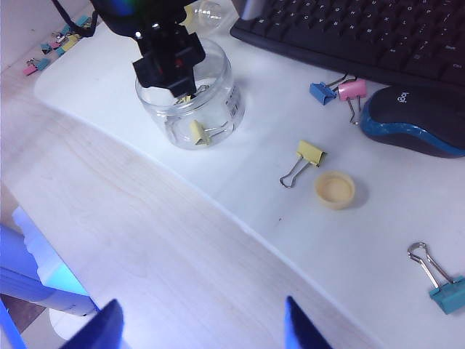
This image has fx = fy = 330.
Would a 70 centimeters advance of the TCP along its approach vector fall short of the black keyboard @ (388, 41)?

No.

Say whether the clip @ (307, 152) is less than 9.9 centimeters from the pincer tips.

No.

which direction should the robot hand go, and how much, to face the black keyboard @ (388, 41) straight on
Give it in cm.

15.6 centimeters right, 2.0 centimeters up.

